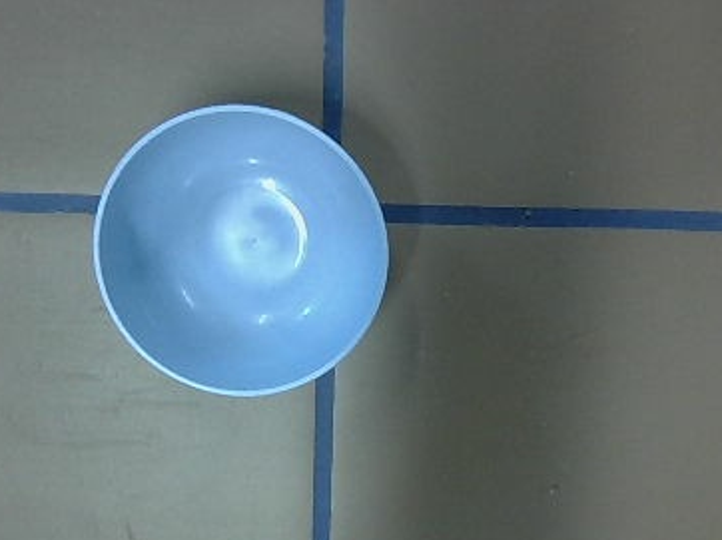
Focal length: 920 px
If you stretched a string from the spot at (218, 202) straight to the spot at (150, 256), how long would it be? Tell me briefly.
Just about 1.7 inches.
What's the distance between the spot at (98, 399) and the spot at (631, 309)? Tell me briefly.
It comes to 11.4 inches.
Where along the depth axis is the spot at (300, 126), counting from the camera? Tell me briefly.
Around 16.7 inches.
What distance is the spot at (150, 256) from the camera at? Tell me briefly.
Its depth is about 18.2 inches.
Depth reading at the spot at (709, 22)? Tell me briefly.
It's roughly 18.2 inches from the lens.
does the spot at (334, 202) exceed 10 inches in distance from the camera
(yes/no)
yes
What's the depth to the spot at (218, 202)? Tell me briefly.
I'd say 18.6 inches.
